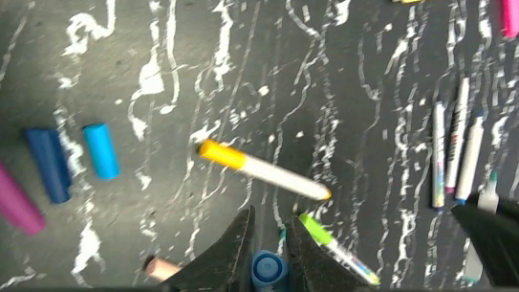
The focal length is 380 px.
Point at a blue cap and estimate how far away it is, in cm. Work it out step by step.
Location: (105, 164)
Endpoints: (94, 125), (110, 178)
Span in pixels = sqrt((110 - 94)**2 + (178 - 125)**2) = 55 px
Physical span ~ 3.1 cm
Distance from the camera = focal length * physical span / span in pixels = 380 * 3.1 / 55 = 21.4 cm
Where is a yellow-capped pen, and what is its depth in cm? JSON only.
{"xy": [211, 150], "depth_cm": 24.7}
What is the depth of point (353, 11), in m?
0.295
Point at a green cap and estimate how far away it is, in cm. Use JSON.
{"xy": [324, 234], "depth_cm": 32.7}
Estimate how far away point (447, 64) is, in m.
0.382
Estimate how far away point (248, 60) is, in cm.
25.5
